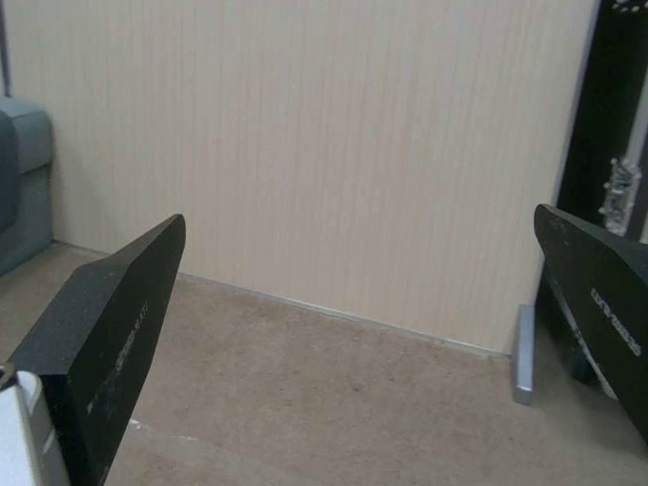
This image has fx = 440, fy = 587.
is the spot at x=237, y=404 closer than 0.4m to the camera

no

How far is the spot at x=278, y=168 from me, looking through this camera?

0.968m.

